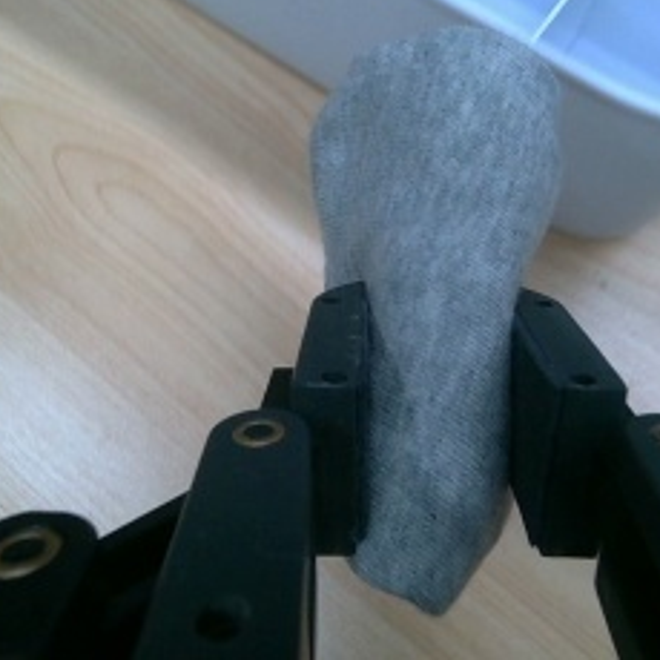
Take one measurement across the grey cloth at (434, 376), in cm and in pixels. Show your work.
Actual span ≈ 8.4 cm
Endpoints: (434, 33), (434, 612)
Apparent span = 612 - 33 = 579 px
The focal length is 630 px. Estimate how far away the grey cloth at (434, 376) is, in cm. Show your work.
Depth = focal length · actual span / apparent span = 630 · 8.4 / 579 = 9.1 cm
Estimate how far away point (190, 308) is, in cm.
19.8
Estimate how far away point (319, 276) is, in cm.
20.1
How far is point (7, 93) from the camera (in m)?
0.219
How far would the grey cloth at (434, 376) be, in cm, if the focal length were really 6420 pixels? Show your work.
Depth = focal length · actual span / apparent span = 6420 · 8.4 / 579 = 93.1 cm
